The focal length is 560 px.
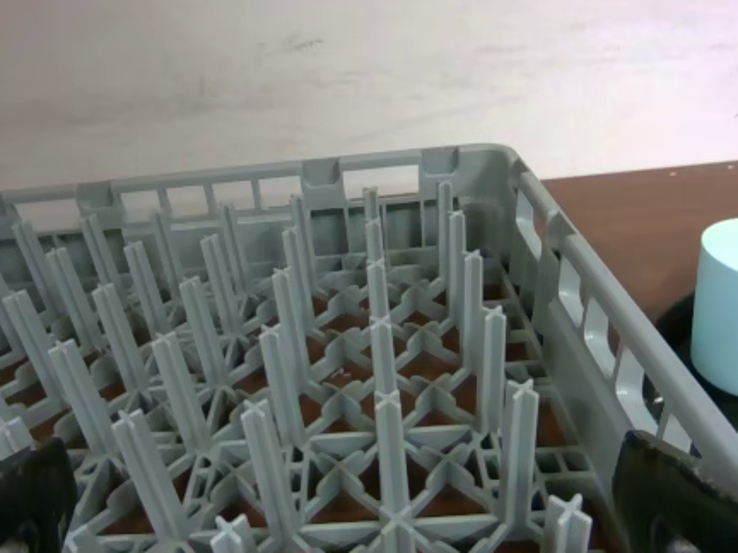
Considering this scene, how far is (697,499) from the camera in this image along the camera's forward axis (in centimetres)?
7.6

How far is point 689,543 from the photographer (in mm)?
80

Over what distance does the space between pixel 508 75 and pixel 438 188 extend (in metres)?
0.21

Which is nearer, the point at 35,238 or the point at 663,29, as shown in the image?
the point at 35,238

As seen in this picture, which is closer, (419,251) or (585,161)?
(419,251)

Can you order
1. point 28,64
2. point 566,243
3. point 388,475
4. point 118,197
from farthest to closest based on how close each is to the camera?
point 28,64
point 118,197
point 566,243
point 388,475

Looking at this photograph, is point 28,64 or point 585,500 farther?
point 28,64

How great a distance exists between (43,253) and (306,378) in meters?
0.27

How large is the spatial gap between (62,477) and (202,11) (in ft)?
1.77

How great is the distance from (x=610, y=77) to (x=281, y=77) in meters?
0.34

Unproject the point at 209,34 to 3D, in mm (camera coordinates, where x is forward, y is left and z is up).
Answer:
(541, 159, 241)

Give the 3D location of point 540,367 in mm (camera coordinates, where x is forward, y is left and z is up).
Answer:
(339, -103, -55)

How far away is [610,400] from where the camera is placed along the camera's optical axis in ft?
0.83

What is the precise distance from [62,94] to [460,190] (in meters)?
0.43

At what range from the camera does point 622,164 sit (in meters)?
0.62

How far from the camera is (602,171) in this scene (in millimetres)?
628

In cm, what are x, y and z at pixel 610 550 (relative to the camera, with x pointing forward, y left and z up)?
(24.5, -10.5, -11.9)

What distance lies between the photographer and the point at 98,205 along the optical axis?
459 millimetres

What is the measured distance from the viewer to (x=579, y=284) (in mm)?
308

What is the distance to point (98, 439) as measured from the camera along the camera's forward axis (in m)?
0.30

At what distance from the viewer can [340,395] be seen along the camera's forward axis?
330 millimetres

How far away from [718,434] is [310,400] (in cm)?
22.1

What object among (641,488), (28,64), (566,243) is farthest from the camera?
(28,64)
